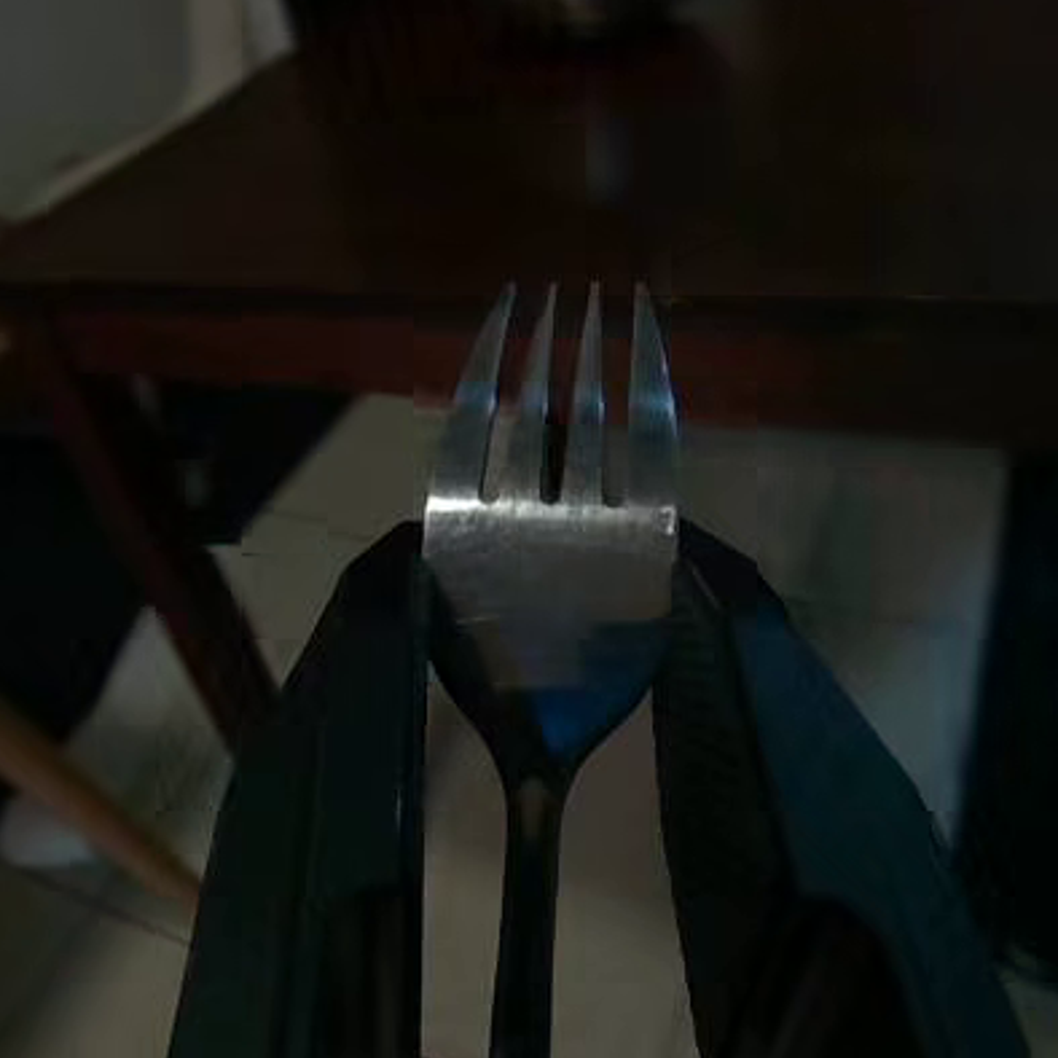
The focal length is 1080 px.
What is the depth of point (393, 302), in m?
0.467
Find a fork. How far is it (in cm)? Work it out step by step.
Location: (554, 559)
Edge pixels: (441, 676), (651, 676)
Span in pixels = 651 - 441 = 210 px
Real span ≈ 1.9 cm
Depth = focal length · real span / span in pixels = 1080 · 1.9 / 210 = 9.8 cm
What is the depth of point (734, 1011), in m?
0.070
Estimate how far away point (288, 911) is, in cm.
6.5
